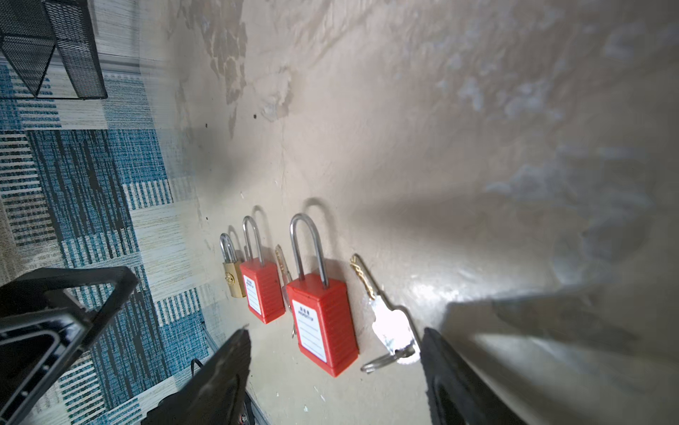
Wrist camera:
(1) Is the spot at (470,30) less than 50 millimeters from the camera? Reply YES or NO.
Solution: NO
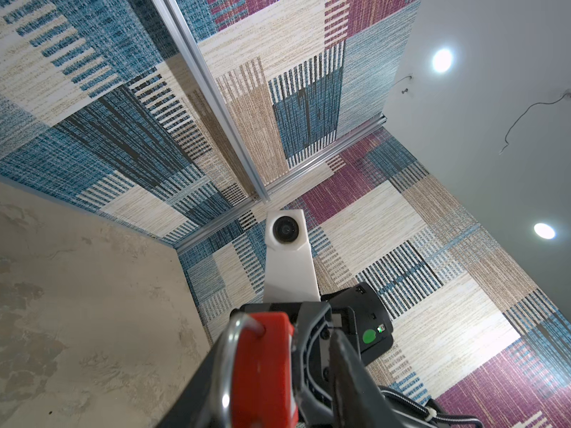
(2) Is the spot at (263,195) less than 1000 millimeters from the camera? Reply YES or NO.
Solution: YES
